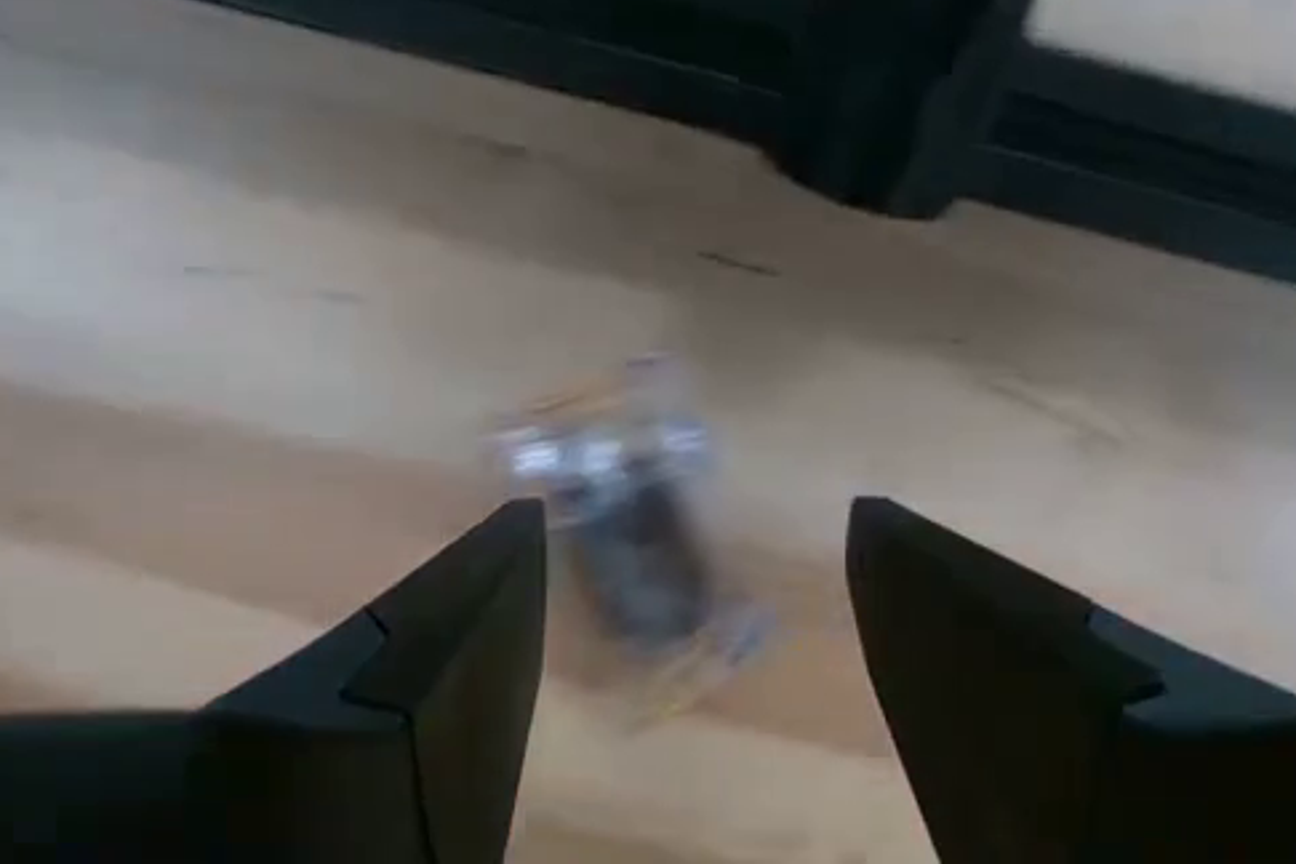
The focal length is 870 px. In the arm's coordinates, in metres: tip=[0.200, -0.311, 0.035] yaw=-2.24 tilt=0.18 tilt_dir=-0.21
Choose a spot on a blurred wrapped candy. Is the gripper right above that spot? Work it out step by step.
Blurred wrapped candy: pixel (625, 518)
Going straight down, the gripper lands at: (709, 448)
Offset right in the image ≈ -0.014 m
Offset up in the image ≈ -0.013 m
Image right, in the arm's axes = (cos(yaw), sin(yaw)) = (cos(-2.24), sin(-2.24)) = (-0.620, -0.784)
Image up, in the arm's axes = (-sin(yaw), cos(yaw)) = (0.784, -0.620)
Move = offset right * image right + offset up * image up = -0.014 * (-0.620, -0.784) + (-0.013) * (0.784, -0.620) = (-0.002, 0.019) m
New position = tip + move = (0.200, -0.311) + (-0.002, 0.019) = (0.198, -0.292) m
Distance to move = sqrt((-0.002)^2 + 0.019^2) = 0.019 m
Lined up (within 0.02 m)? 0.019 < 0.02, so yes
